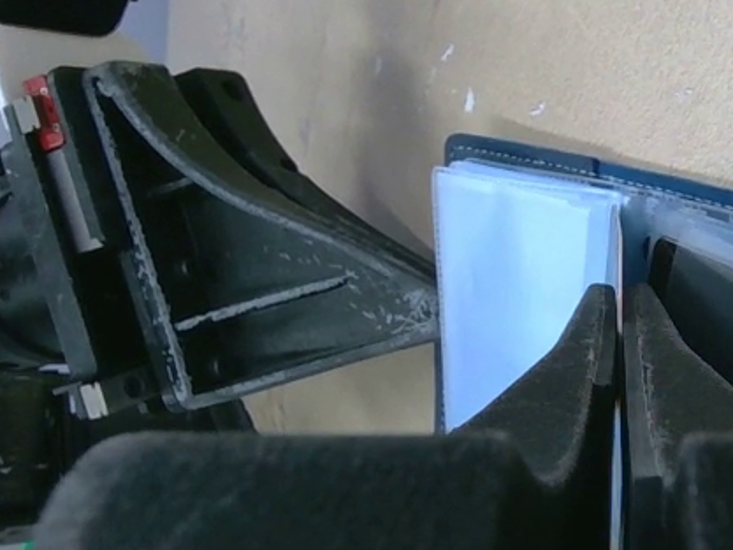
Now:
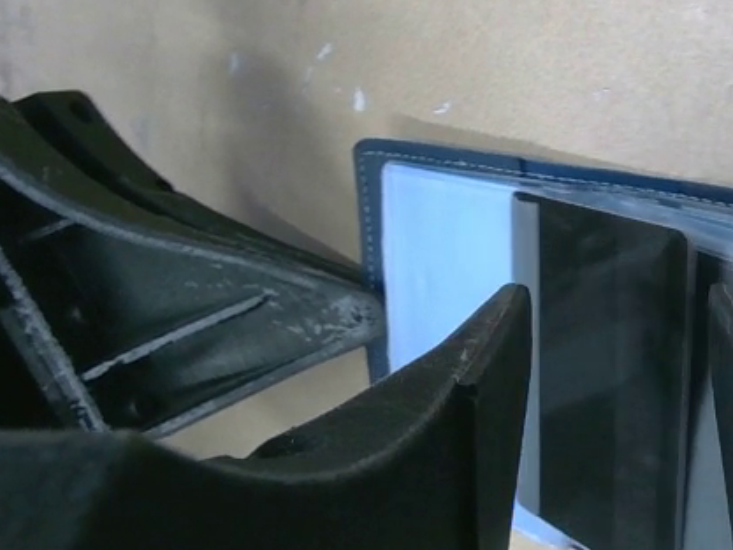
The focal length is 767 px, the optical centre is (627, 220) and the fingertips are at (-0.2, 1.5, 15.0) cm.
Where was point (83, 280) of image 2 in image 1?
[198, 239]
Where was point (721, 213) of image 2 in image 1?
out of view
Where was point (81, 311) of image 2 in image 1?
[188, 266]
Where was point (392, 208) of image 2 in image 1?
[449, 202]
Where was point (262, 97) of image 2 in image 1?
[395, 98]
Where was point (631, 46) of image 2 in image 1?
[719, 42]
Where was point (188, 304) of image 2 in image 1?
[279, 275]
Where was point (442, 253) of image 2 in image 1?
[492, 253]
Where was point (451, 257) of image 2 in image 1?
[499, 257]
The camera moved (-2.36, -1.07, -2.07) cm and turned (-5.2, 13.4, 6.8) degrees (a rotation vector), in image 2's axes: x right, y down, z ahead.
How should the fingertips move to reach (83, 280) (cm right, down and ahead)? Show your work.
Match in image 1: (198, 239)
Lens distortion: small
Corrected for the turn = (198, 239) rotated by (5.2, -13.4, -6.8) degrees = (-75, 238)
Parallax in x = -75 - 83 = -158 px
Pixels from centre = -75 - 627 = -702 px
Depth = (focal length * move right - pixels from centre * move ahead) / parallax = (767 * (-2.36) - (-702) * (-2.07)) / (-158) = (-1810.12 - 1453.14) / (-158) = -3263.26 / (-158) = 20.7 cm
Right of the camera ≈ -15.0 cm
Down from the camera ≈ 1.6 cm
From the fingertips = (right, down, depth) - fingertips = (-15.0, 1.6, 20.7) - (-0.2, 1.5, 15.0) = (-14.8, 0.1, 5.7) cm
Would closing now pinch that exact spot? no
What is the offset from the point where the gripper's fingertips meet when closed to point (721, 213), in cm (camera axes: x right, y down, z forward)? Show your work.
Match in image 1: out of view, so can't triangulate
Depth ≈ 15.5 cm
Right of the camera = (x - centre x) * depth / focal length = (721 - 627) * 15.5 / 767 = 1.9 cm
Down from the camera = (y - centre y) * depth / focal length = (213 - 220) * 15.5 / 767 = -0.1 cm
From the fingertips = (right, down, depth) - fingertips = (1.9, -0.1, 15.5) - (-0.2, 1.5, 15.0) = (2.1, -1.6, 0.5) cm
Would closing now pinch that exact spot? no
